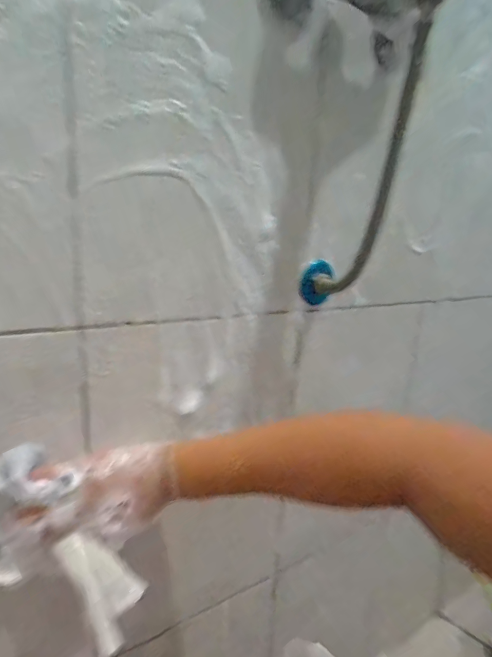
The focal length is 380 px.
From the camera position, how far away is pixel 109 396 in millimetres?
361

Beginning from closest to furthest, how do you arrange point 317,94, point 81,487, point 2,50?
point 2,50
point 81,487
point 317,94

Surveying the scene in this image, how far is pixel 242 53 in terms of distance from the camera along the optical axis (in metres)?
0.348

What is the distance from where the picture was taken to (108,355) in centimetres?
35.1

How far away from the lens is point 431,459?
0.906 ft

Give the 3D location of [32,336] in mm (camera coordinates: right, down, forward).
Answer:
(-179, 7, 317)

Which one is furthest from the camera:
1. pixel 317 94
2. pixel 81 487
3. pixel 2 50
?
pixel 317 94

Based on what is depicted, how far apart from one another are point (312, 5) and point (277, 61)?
5.5cm

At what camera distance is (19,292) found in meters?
0.304

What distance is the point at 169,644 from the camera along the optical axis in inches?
18.86

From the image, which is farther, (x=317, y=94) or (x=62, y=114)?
(x=317, y=94)

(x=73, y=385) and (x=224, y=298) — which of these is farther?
(x=224, y=298)

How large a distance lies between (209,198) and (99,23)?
15.1cm

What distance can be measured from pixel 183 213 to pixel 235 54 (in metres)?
0.149

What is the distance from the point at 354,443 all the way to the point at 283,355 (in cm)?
16.4

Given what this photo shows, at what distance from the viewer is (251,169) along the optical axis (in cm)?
38.0

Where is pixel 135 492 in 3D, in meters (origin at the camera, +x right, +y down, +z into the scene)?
(-0.100, 0.149, 0.345)

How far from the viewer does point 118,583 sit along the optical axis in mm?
344

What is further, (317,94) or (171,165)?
(317,94)

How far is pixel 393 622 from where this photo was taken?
31.79 inches

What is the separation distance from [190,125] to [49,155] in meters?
0.122

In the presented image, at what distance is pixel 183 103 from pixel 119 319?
0.651 feet

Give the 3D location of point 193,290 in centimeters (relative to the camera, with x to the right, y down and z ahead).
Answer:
(-5.3, -3.8, 38.1)
